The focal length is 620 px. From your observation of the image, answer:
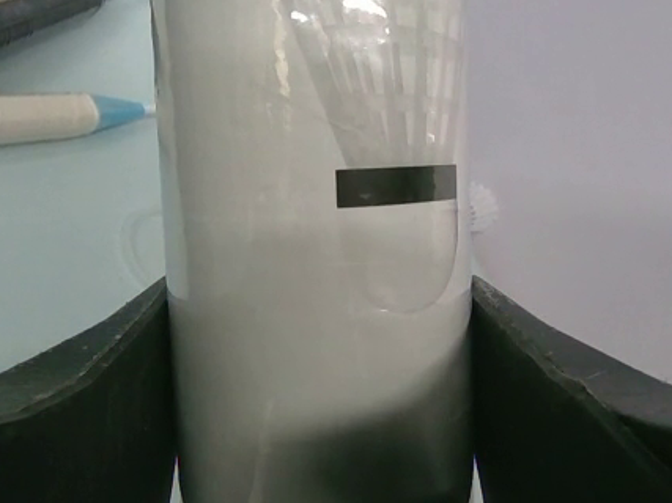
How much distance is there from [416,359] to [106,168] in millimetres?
307

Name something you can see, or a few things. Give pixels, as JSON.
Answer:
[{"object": "clear tube", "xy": [315, 25]}]

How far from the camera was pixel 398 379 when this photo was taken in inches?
4.16

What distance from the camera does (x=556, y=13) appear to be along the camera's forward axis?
2.291ft

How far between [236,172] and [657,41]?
0.67 m

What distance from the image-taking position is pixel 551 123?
2.293ft

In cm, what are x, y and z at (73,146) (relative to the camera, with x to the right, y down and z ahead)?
(-15.3, -6.1, 35.4)

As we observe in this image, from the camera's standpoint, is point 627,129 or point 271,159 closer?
point 271,159

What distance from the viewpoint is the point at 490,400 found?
11.6 centimetres

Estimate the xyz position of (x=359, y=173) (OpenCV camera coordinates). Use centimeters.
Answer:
(0.4, -1.3, 10.0)

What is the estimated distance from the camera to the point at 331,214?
0.326 feet

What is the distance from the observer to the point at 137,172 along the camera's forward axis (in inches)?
15.12

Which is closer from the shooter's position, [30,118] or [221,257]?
[221,257]

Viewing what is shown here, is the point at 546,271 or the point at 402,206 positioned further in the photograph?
the point at 546,271

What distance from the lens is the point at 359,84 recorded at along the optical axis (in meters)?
0.10

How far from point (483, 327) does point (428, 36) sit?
0.06 metres

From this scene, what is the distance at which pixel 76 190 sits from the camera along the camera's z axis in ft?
1.11

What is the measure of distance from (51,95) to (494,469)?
31.5 cm
